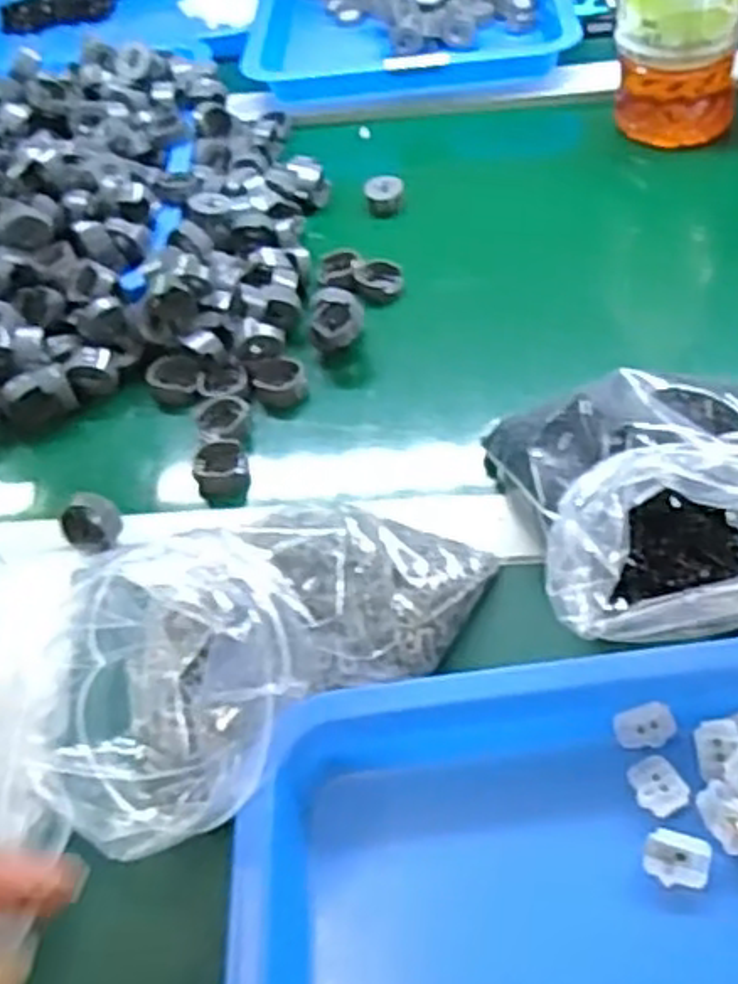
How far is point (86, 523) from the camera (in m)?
0.459
